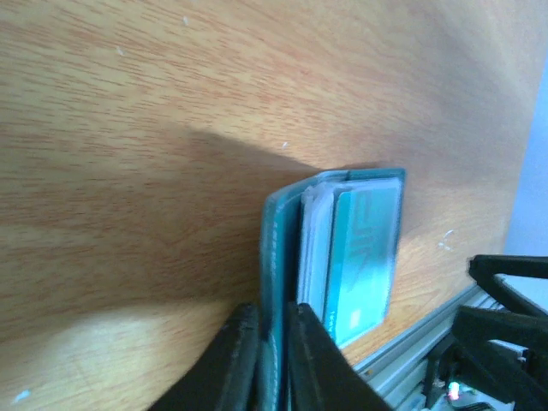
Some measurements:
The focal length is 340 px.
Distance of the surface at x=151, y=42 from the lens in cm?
It's 9.5 centimeters away.

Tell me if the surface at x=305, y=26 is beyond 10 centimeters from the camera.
Yes

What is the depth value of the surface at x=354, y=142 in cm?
I'd say 18.1 centimeters.

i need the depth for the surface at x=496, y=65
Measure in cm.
Approximately 35.4 centimeters.

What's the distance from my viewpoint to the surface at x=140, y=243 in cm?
About 10.4 centimeters from the camera.

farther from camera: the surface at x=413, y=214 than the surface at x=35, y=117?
Yes

